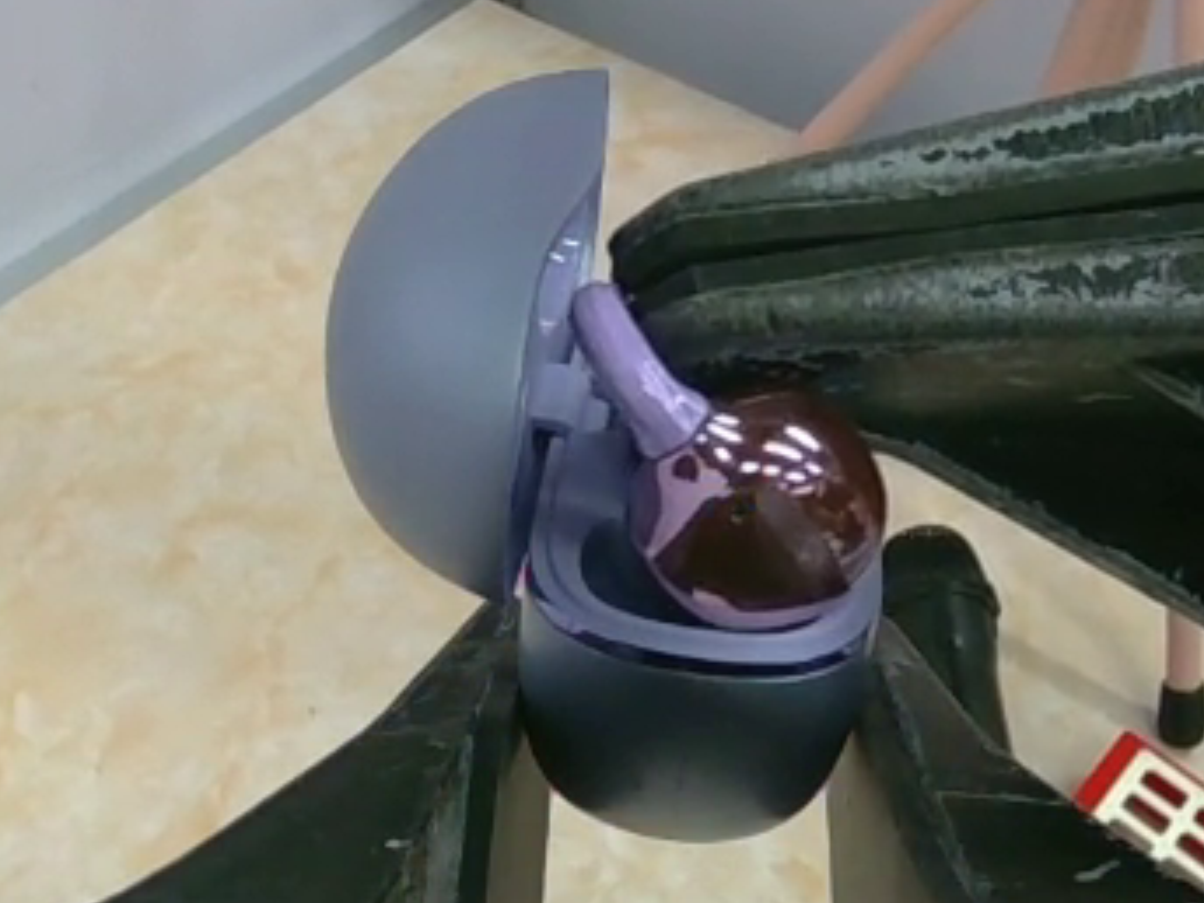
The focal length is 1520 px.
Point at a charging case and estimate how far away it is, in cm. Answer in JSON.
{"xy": [684, 715], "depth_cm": 10.7}
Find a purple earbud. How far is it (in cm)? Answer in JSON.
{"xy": [754, 505], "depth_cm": 10.3}
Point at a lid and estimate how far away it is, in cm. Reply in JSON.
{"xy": [467, 253], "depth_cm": 11.6}
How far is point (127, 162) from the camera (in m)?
0.750
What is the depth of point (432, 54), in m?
0.870
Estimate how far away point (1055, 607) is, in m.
0.647
